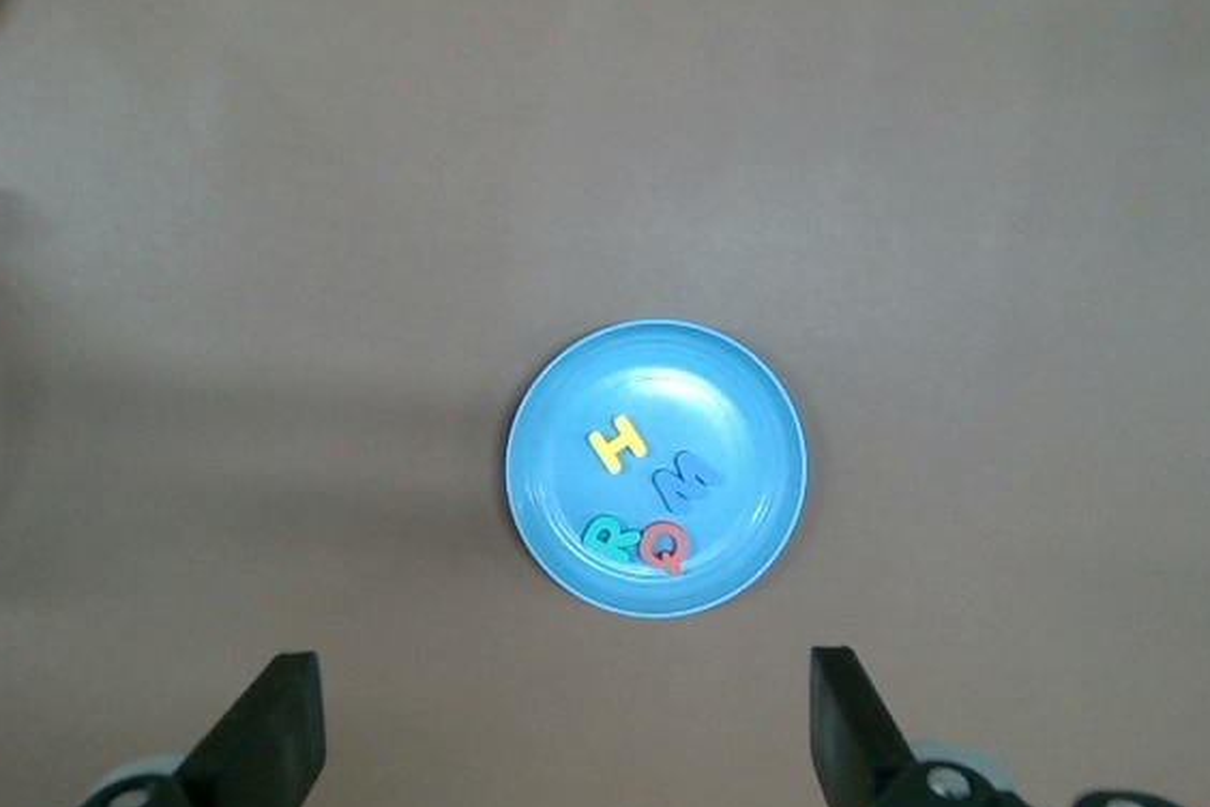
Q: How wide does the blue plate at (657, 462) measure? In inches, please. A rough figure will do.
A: 8
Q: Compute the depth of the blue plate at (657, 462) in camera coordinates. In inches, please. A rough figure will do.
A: 22
